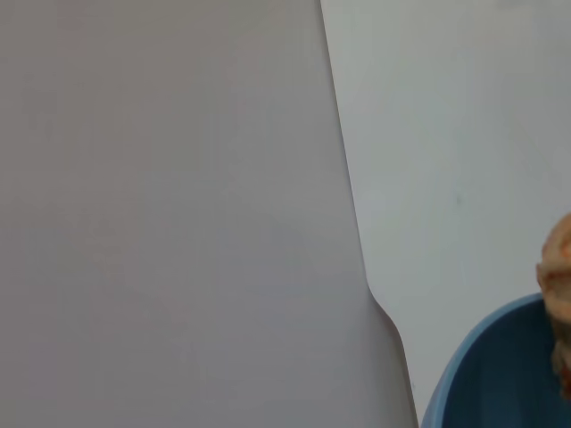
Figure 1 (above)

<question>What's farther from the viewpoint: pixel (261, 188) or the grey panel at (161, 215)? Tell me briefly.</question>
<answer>Farther: pixel (261, 188)</answer>
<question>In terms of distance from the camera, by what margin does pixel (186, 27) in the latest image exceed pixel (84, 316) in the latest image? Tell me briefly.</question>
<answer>Roughly 14.7 centimeters.</answer>
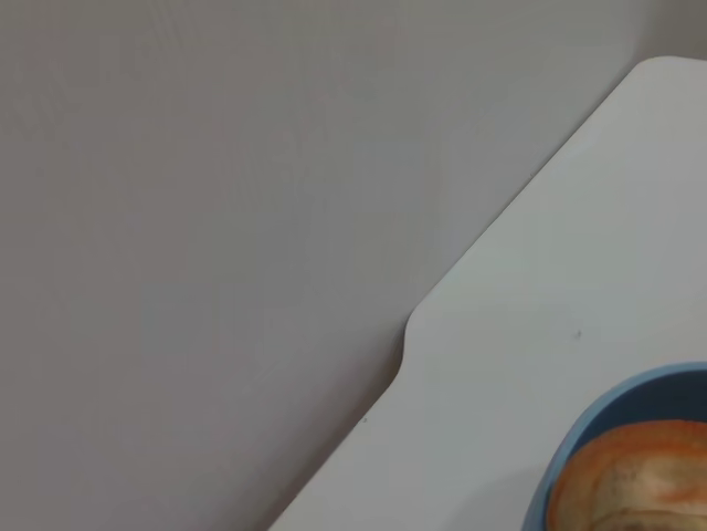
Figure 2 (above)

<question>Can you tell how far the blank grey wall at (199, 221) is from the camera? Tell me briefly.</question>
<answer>The camera is 28.5 centimeters from the blank grey wall at (199, 221).</answer>
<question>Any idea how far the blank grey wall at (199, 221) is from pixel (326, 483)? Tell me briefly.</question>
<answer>Around 17.4 centimeters.</answer>
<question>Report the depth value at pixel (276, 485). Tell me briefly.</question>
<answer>It's 39.4 centimeters away.</answer>
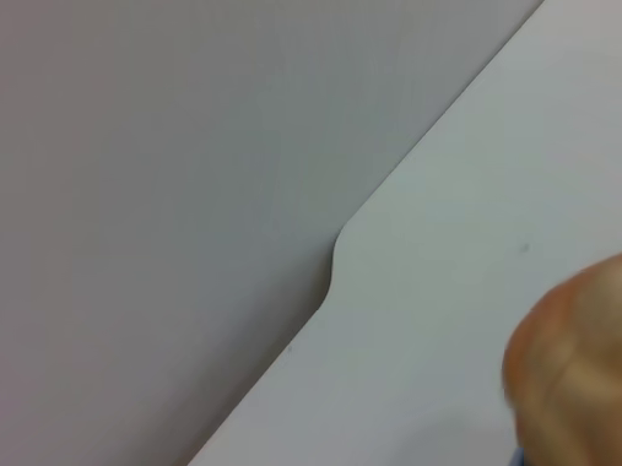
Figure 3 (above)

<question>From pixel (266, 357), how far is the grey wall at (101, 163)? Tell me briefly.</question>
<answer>17.8 centimeters or so.</answer>
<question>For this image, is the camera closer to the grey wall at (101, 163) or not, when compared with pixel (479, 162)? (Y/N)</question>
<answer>Y</answer>
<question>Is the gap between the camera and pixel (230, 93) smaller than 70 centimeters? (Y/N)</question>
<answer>Y</answer>
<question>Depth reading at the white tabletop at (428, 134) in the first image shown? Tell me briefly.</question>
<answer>44.0 centimeters or so.</answer>
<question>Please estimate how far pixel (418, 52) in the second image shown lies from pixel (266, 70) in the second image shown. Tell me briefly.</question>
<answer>Best guess: 11.0 centimeters.</answer>
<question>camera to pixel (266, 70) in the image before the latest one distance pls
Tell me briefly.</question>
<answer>Approximately 28.5 centimeters.</answer>
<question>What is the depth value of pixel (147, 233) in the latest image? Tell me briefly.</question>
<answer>Looks like 32.0 centimeters.</answer>
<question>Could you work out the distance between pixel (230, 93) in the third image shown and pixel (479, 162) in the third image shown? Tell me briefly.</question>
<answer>Roughly 19.5 centimeters in a straight line.</answer>
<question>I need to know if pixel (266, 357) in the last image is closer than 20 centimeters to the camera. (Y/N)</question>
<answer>N</answer>
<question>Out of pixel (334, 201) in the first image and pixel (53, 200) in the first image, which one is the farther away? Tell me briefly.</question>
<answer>It would be pixel (334, 201) in the first image.</answer>
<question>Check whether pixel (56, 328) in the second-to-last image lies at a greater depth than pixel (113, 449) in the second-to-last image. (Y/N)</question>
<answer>N</answer>
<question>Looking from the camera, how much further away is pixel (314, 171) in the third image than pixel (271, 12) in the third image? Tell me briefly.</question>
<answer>The gap is 7.0 centimeters.</answer>
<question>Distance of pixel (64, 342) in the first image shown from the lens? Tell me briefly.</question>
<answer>It's roughly 28.4 centimeters from the lens.</answer>
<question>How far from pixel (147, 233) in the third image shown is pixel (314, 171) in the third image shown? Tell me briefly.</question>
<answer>roughly 11.6 centimeters</answer>
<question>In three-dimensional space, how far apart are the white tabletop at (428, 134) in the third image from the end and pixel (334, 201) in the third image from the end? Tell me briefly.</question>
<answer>Approximately 9.6 centimeters.</answer>
